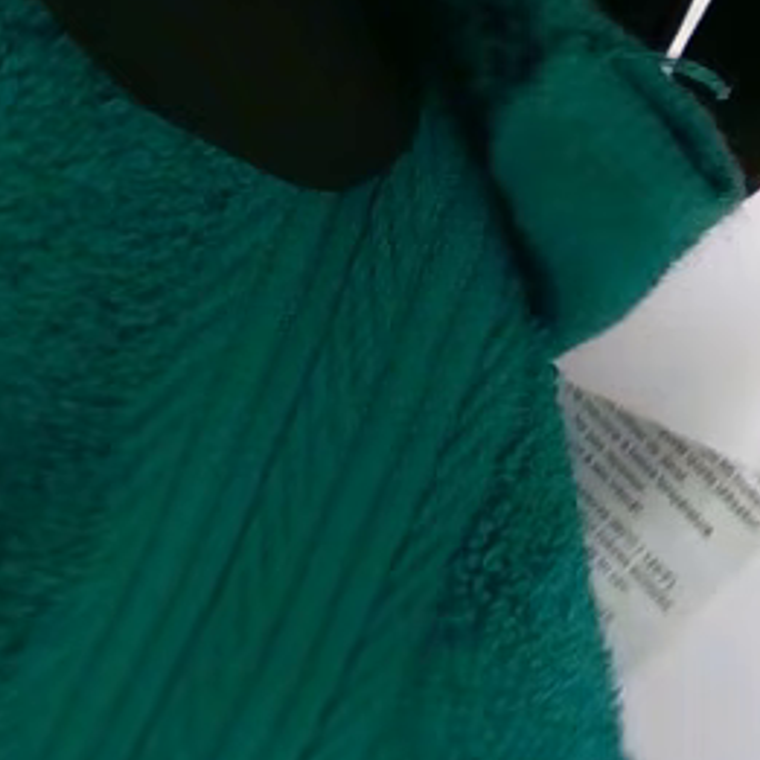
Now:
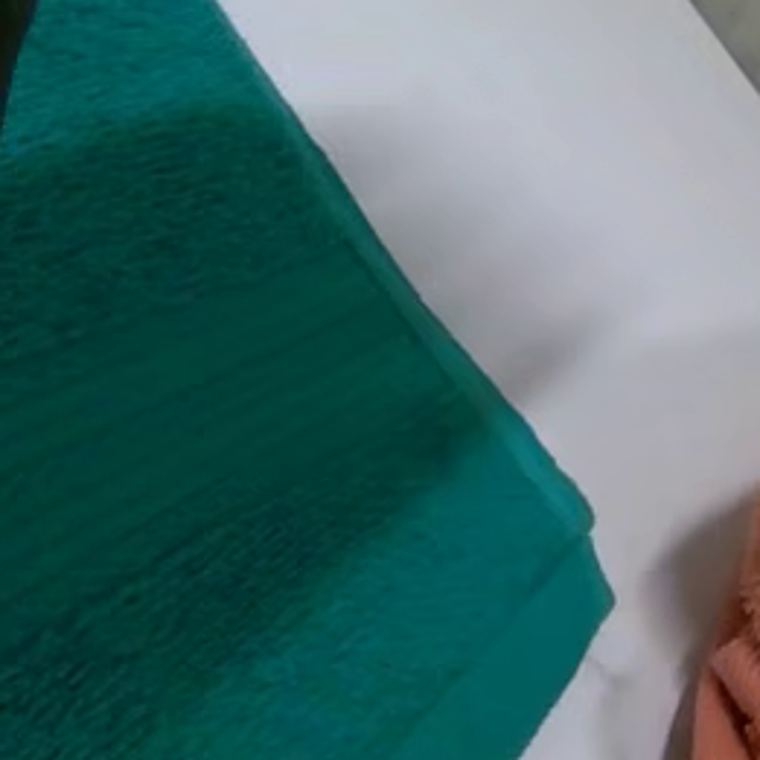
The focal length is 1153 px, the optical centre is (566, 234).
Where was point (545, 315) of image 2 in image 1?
out of view
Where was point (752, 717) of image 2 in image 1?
out of view
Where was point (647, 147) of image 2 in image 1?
out of view
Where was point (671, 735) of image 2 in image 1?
out of view
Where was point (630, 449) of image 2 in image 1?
out of view
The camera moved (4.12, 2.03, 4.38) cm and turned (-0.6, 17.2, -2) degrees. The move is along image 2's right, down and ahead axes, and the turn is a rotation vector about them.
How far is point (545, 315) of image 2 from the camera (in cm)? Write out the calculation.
Same point in image 1: out of view, so can't triangulate
Estimated depth ~ 30.8 cm
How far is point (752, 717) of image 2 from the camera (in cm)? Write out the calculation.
Same point in image 1: out of view, so can't triangulate
Estimated depth ~ 23.9 cm
